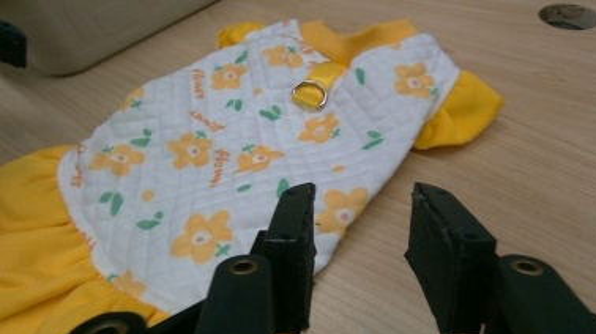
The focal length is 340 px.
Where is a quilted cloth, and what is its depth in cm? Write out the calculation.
Location: (175, 178)
Endpoints: (90, 245), (456, 68)
Size in the image = sqrt((456 - 90)^2 + (245 - 68)^2) = 407 px
Actual size: about 24.0 cm
Distance = focal length * actual size / size in the image = 340 * 24.0 / 407 = 20.0 cm
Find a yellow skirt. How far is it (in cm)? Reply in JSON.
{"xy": [57, 293], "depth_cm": 16.6}
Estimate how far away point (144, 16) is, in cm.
32.8
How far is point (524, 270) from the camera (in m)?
0.066
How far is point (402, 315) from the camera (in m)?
0.154
